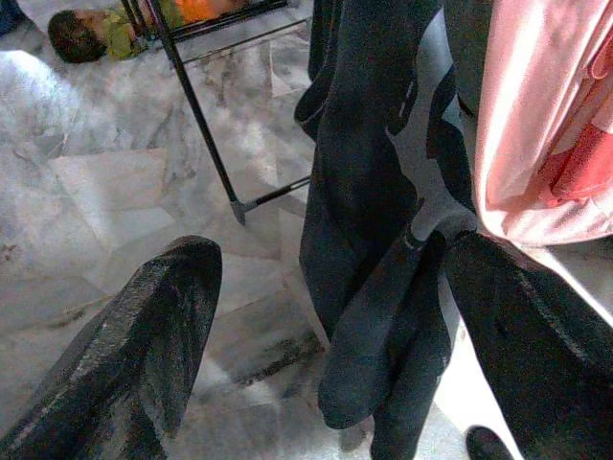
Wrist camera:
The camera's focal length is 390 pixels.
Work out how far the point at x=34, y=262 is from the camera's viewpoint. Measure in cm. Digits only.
89.5
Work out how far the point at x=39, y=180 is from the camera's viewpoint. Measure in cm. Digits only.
101.2
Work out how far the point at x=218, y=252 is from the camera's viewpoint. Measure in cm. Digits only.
9.9
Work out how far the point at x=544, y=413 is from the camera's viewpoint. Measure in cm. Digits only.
6.4
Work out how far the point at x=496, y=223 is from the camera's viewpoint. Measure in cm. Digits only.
71.5
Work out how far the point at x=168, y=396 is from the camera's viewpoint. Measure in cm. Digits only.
6.9
